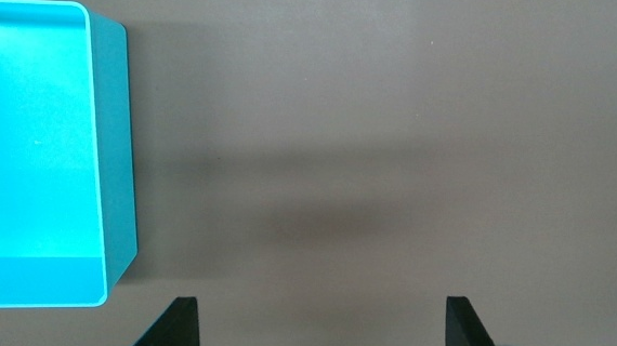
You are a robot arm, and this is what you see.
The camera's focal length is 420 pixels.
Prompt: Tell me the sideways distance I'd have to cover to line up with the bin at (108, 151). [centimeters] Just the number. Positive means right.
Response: -25.5

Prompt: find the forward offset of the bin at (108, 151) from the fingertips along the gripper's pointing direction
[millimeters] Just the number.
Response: 297

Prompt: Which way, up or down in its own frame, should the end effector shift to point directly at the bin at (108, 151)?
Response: up

